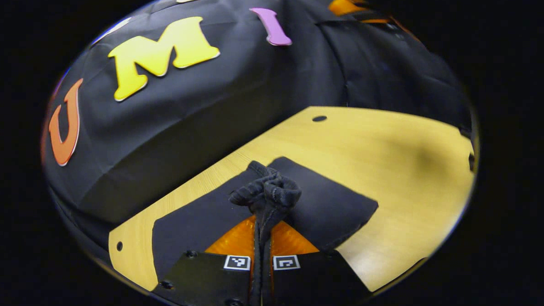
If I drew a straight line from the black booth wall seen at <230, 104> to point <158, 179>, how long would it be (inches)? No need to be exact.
About 13 inches apart.
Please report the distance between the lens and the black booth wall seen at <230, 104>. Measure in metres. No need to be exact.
Depth: 0.39 metres.
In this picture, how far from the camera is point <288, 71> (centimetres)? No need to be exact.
That's 47 centimetres.
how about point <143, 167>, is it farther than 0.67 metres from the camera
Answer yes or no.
No
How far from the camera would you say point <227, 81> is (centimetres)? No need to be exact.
I'd estimate 35 centimetres.
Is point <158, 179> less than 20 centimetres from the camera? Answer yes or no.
No
